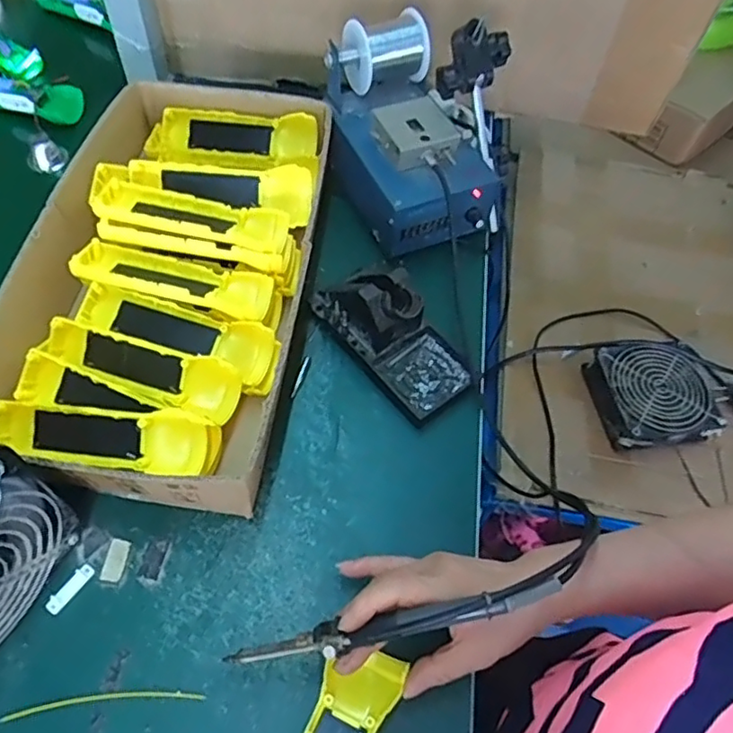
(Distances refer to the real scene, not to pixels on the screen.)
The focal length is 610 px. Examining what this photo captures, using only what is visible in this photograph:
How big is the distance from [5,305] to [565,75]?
2.196ft

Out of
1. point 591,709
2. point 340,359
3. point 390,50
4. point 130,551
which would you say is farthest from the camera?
point 390,50

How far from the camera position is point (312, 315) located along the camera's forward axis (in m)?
0.57

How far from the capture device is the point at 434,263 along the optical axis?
1.971 feet

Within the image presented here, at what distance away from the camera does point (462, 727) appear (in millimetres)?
387

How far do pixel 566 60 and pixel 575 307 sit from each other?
30.6 cm

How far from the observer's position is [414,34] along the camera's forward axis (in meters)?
0.61

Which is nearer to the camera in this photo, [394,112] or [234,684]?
[234,684]

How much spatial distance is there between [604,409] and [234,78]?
619mm

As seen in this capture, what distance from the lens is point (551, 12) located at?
68.2 centimetres

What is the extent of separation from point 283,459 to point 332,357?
0.366 ft

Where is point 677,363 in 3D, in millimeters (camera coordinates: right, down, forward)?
(382, -3, 762)

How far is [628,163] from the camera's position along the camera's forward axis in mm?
1011

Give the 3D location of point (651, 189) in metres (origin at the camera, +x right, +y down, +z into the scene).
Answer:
(0.452, -0.281, 0.992)

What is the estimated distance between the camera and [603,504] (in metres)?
0.69

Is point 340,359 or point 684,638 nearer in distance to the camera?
point 684,638

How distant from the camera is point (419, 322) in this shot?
1.801 ft

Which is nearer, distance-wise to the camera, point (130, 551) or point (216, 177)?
point (130, 551)

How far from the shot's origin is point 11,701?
15.01 inches

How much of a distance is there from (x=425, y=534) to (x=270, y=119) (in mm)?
445

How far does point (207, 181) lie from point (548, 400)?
18.26 inches

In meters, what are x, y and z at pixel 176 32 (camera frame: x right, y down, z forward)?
(-0.231, -0.405, 0.741)

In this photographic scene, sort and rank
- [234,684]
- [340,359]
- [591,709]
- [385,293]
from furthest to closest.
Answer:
[340,359]
[385,293]
[234,684]
[591,709]
